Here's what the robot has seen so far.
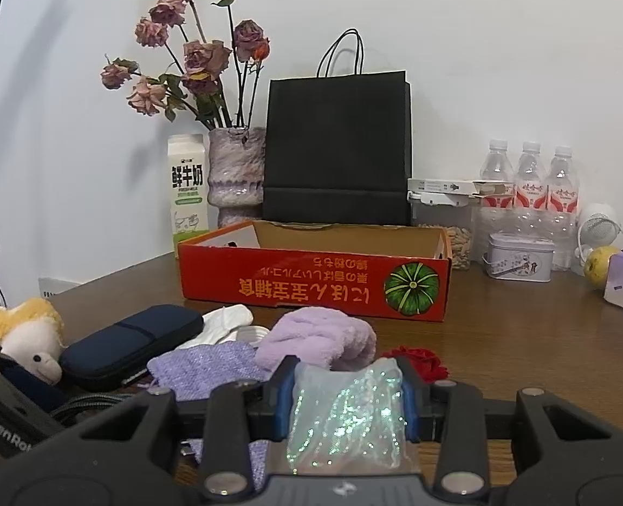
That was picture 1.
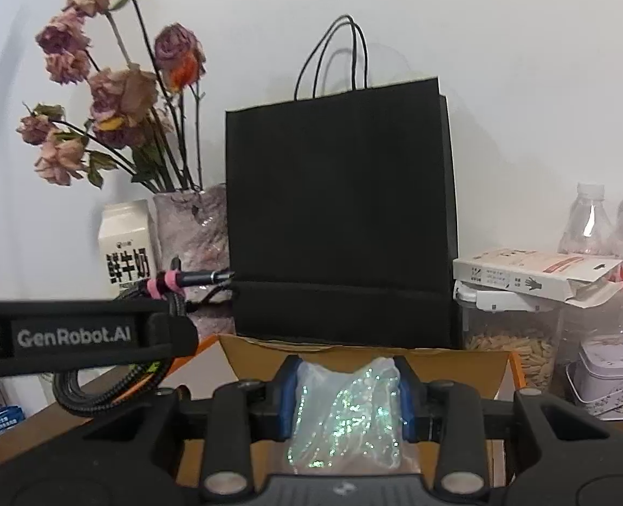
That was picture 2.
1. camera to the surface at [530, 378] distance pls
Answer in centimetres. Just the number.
35.3
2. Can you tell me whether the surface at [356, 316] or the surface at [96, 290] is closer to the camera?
surface at [356, 316]
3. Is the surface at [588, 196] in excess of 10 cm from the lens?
yep
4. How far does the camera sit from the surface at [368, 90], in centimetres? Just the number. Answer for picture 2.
36.7
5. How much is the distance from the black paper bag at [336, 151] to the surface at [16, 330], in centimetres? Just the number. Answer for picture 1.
54.5
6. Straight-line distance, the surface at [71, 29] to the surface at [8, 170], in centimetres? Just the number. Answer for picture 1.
58.9
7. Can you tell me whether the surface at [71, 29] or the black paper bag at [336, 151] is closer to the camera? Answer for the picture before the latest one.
black paper bag at [336, 151]
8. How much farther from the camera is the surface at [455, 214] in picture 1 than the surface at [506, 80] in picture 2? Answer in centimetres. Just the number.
22.2
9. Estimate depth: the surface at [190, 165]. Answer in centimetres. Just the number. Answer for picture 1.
72.3
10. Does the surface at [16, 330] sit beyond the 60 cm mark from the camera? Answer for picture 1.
nope
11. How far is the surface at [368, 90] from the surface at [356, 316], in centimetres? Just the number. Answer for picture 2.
23.0
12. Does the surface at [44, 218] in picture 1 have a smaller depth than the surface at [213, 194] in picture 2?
nope
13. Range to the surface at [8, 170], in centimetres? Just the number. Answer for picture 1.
119.8
